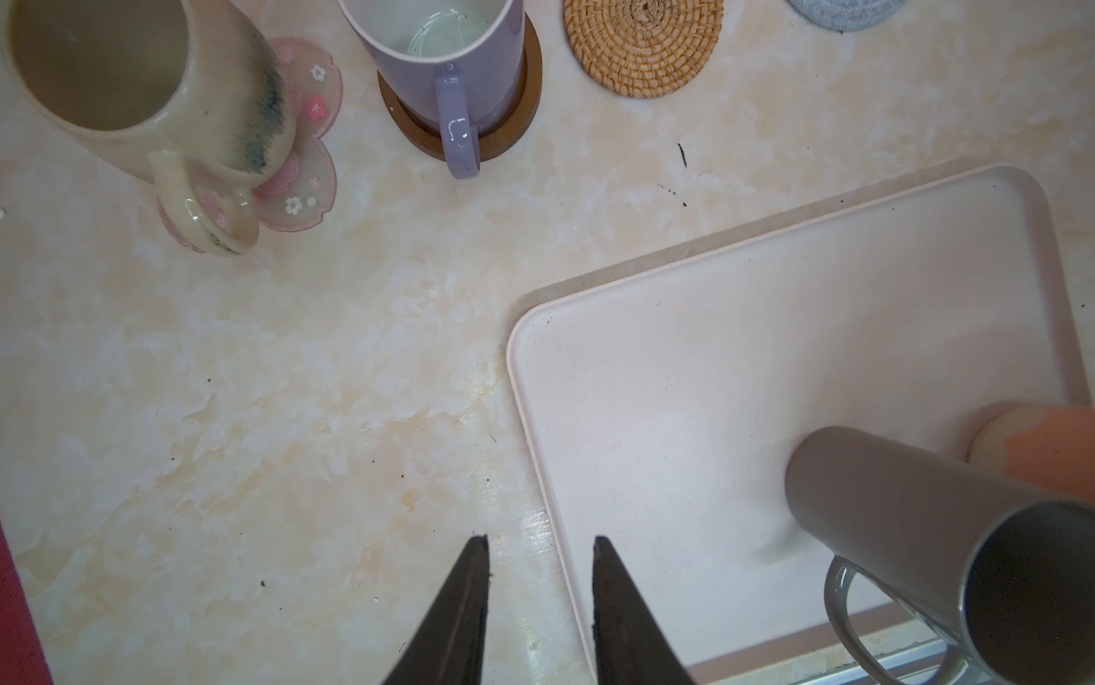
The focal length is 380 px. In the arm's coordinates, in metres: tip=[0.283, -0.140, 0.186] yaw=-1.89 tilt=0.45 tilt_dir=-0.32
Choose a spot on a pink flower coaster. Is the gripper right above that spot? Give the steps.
Pink flower coaster: at (308, 177)
Spot straight below the gripper: (535, 408)
Gap right in the image ≈ -0.155 m
Gap up in the image ≈ 0.151 m
Image right, in the arm's axes = (cos(yaw), sin(yaw)) = (cos(-1.89), sin(-1.89)) = (-0.314, -0.949)
Image up, in the arm's axes = (-sin(yaw), cos(yaw)) = (0.949, -0.314)
Move = gap right * image right + gap up * image up = -0.155 * (-0.314, -0.949) + 0.151 * (0.949, -0.314) = (0.192, 0.100) m
Goal = tip + move = (0.283, -0.140) + (0.192, 0.100) = (0.475, -0.040) m
Distance to move = sqrt(0.192^2 + 0.100^2) = 0.216 m
Lined up (within 0.02 m)? 0.216 >= 0.02, so no
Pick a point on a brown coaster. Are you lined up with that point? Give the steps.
Brown coaster: at (520, 119)
Spot straight below the gripper: (535, 408)
Gap right in the image ≈ -0.009 m
Gap up in the image ≈ 0.182 m
Image right, in the arm's axes = (cos(yaw), sin(yaw)) = (cos(-1.89), sin(-1.89)) = (-0.314, -0.949)
Image up, in the arm's axes = (-sin(yaw), cos(yaw)) = (0.949, -0.314)
Move = gap right * image right + gap up * image up = -0.009 * (-0.314, -0.949) + 0.182 * (0.949, -0.314) = (0.176, -0.049) m
Goal = tip + move = (0.283, -0.140) + (0.176, -0.049) = (0.459, -0.189) m
Distance to move = sqrt(0.176^2 + (-0.049)^2) = 0.183 m
Lined up (within 0.02 m)? 0.183 >= 0.02, so no
